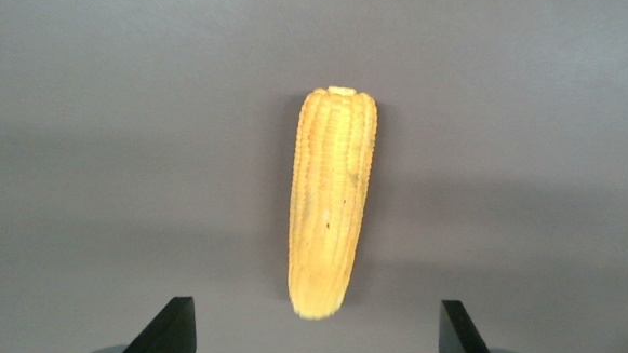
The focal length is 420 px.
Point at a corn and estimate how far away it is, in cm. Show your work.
Location: (337, 124)
Edges: (314, 318), (341, 88)
Apparent size = √((341 - 314)² + (318 - 88)²) = 232 px
True size ≈ 15.5 cm
Distance = focal length × true size / apparent size = 420 × 15.5 / 232 = 28.1 cm
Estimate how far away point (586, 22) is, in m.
0.284
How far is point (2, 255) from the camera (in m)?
0.309
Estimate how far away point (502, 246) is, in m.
0.310
